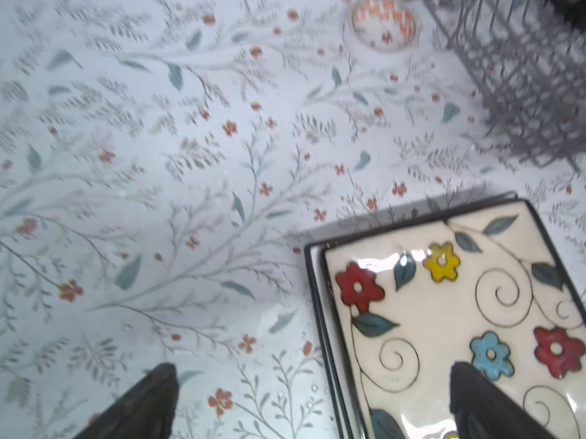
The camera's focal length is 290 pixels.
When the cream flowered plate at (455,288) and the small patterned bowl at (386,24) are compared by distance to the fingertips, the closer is the cream flowered plate.
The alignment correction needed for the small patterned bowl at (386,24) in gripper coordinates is 3.8 inches to the right and 4.9 inches up.
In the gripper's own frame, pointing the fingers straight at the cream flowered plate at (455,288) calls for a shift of 5.0 inches to the right and 3.3 inches down.
